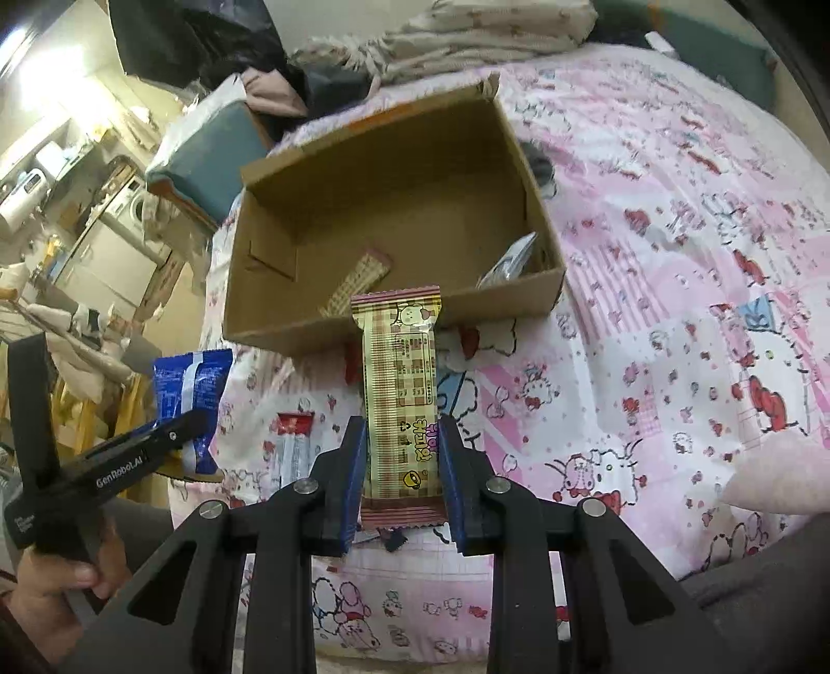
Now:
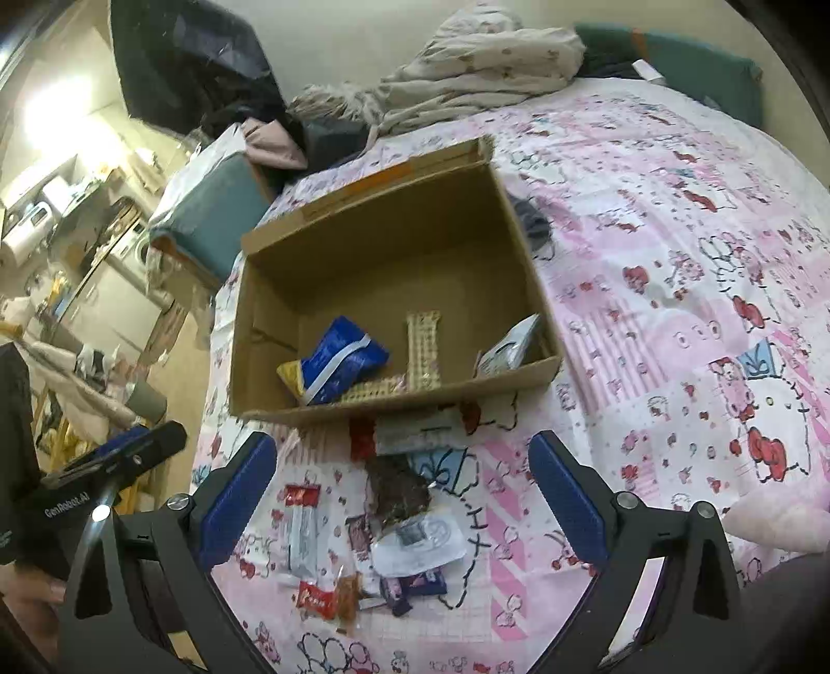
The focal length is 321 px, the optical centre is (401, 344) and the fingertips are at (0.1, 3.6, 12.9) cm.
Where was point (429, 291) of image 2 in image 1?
[430, 222]
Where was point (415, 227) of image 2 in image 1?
[419, 157]
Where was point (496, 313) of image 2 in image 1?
[497, 241]
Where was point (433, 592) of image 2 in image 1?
[429, 525]
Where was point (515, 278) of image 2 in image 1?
[517, 205]
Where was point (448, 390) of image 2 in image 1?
[451, 301]
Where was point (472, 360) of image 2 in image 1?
[471, 285]
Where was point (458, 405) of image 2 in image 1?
[457, 329]
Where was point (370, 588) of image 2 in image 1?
[363, 520]
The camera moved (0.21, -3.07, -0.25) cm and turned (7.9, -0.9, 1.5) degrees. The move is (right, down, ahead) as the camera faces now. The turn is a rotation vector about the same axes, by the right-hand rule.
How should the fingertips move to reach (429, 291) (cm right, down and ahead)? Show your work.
Match in image 1: (430, 222)
Lens distortion: too large to triangulate
Estimated depth ≈ 34.0 cm
Right of the camera ≈ 3.0 cm
Down from the camera ≈ -5.8 cm
Offset = (right, down, depth) − fingertips = (3.0, -5.8, 34.0) − (0.1, 3.6, 12.9) = (2.9, -9.4, 21.1) cm
Is that point where the fingertips would close? no
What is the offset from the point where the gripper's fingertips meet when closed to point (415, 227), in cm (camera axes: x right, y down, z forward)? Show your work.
Match in image 1: (419, 157)
Lens distortion: too large to triangulate
Estimated depth ≈ 31.6 cm
Right of the camera ≈ 1.4 cm
Down from the camera ≈ -12.2 cm
Offset = (right, down, depth) − fingertips = (1.4, -12.2, 31.6) − (0.1, 3.6, 12.9) = (1.3, -15.8, 18.7) cm
Is that point where the fingertips would close? no
